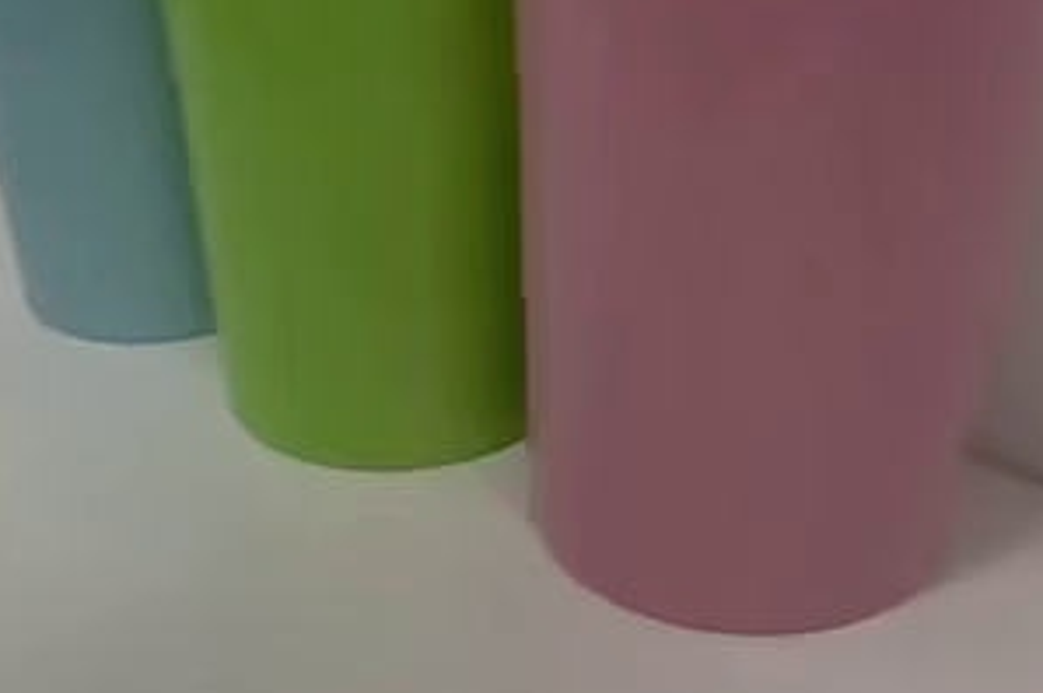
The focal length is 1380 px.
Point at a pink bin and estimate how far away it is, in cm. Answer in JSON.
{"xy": [782, 246], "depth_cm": 37.7}
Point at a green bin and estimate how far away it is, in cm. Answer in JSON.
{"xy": [362, 134], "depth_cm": 47.1}
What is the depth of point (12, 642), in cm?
48.9
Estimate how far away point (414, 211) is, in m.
0.489
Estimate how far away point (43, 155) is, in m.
0.615
